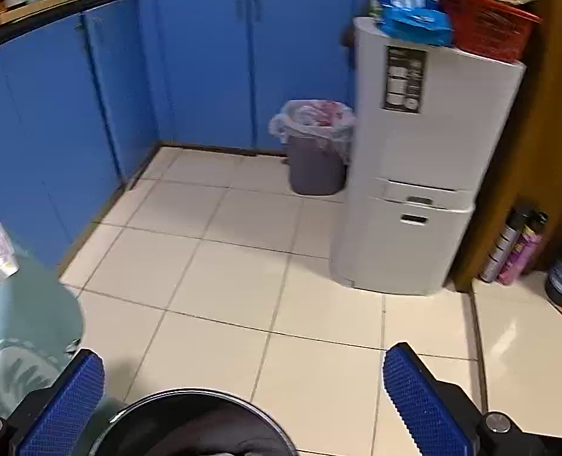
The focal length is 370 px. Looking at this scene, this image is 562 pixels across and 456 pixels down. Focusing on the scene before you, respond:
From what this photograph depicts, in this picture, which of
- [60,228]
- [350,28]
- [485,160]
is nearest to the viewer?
[485,160]

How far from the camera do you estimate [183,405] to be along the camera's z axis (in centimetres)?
35.4

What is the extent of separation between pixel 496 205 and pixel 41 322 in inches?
37.90

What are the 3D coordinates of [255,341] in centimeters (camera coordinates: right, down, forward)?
(-6.2, 29.0, 90.6)

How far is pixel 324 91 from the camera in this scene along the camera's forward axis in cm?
132.3

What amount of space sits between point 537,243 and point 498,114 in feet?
1.55

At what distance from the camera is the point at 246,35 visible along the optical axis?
1.22 meters

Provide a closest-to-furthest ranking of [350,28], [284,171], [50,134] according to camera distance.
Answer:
[50,134] < [350,28] < [284,171]

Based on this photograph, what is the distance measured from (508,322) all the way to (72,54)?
1.54 meters

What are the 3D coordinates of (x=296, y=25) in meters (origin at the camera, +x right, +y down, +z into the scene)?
(0.070, -0.724, 1.168)

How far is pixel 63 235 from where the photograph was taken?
3.358 feet

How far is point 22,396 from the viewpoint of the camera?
225 mm

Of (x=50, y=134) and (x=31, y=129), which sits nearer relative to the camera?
(x=31, y=129)

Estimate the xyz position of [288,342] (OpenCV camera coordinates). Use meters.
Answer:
(0.022, 0.293, 0.904)

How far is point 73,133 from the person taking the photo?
100.1 centimetres

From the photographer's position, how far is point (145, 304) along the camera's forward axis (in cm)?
97.1

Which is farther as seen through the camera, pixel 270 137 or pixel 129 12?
pixel 270 137

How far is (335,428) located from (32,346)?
2.240ft

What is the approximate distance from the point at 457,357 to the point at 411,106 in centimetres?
65.5

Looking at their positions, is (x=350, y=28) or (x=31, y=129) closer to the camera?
(x=31, y=129)

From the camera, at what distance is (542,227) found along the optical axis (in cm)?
84.4

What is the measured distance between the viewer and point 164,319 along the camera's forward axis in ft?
3.07

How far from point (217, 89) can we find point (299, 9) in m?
0.47
